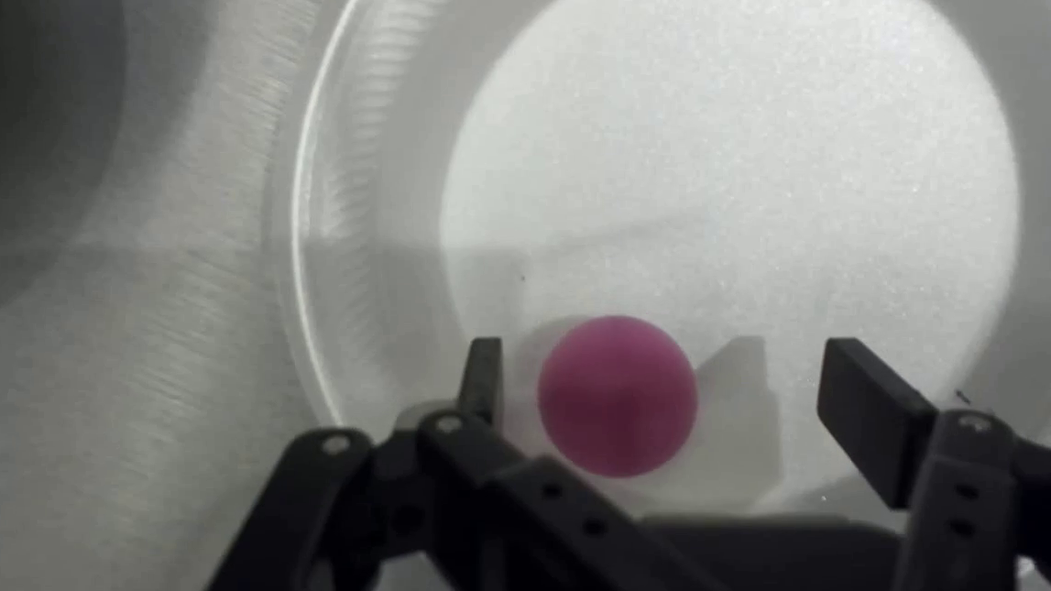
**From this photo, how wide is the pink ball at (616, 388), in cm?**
4 cm.

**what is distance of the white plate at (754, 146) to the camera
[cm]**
18 cm.

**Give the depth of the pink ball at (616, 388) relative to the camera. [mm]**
162 mm.

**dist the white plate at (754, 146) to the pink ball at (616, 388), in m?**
0.08 m.

